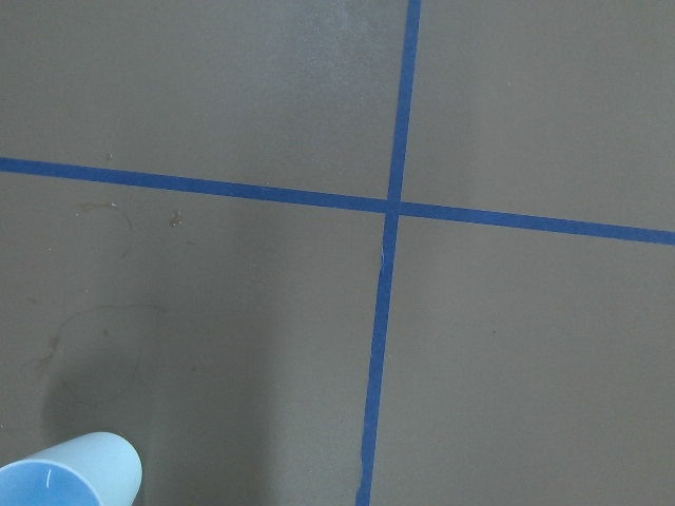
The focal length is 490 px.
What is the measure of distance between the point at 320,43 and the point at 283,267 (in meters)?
0.17

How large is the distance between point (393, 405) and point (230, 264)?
0.507 ft

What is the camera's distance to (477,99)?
0.36 meters

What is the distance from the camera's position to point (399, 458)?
347 mm

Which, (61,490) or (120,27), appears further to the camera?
(120,27)

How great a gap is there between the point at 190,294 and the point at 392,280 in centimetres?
14.5

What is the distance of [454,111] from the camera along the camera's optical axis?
1.177 feet

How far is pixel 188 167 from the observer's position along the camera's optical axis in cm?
34.9

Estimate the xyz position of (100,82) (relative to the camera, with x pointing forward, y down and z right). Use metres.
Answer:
(0.349, -0.121, -0.170)

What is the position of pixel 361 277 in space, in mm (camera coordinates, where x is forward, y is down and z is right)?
(351, 19, 17)

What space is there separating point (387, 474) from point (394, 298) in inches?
4.93

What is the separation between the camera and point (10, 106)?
34.6 centimetres

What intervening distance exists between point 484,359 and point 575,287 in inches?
3.39

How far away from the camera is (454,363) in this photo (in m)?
0.35

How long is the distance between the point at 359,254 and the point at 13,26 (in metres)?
0.30

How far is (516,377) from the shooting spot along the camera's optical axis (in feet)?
1.16

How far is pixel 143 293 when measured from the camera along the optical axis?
0.34 metres

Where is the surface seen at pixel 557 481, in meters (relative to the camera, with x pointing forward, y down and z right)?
(0.351, 0.167, 0.159)

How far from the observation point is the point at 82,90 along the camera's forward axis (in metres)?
0.35
